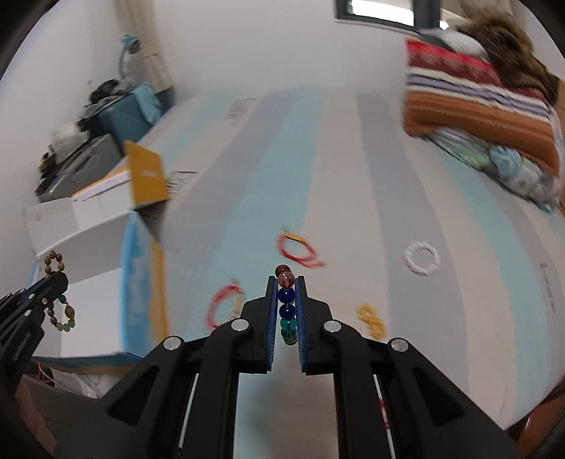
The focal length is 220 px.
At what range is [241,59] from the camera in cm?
86.0

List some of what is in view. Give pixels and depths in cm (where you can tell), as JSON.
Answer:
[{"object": "pillow", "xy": [476, 92]}, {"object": "yellow bead bracelet", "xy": [371, 319]}, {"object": "striped bedsheet", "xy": [353, 176], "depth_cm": 51.4}, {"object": "box", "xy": [105, 254], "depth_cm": 31.8}, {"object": "white bead bracelet", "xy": [422, 258]}, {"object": "multicolour bead bracelet", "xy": [286, 300]}]

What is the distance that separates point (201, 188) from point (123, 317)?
0.395m

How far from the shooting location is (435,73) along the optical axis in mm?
496

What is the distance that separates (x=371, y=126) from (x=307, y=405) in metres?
0.840

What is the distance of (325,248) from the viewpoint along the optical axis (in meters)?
0.368

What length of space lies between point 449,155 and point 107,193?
1.121 metres

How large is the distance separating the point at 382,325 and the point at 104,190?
71.7cm

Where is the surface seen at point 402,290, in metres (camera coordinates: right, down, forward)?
(0.181, 0.095, 0.303)

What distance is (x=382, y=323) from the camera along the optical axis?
0.271 m

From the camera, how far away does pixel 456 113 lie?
0.481 m

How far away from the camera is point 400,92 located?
2.816 feet

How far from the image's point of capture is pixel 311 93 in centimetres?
91.5

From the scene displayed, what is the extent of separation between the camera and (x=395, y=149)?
0.607 m

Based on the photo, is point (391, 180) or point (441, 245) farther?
point (391, 180)

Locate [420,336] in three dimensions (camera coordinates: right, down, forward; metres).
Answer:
(0.196, 0.158, 0.250)

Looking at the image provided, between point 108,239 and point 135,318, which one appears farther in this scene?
point 108,239

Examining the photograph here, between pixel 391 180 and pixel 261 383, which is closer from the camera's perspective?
pixel 261 383
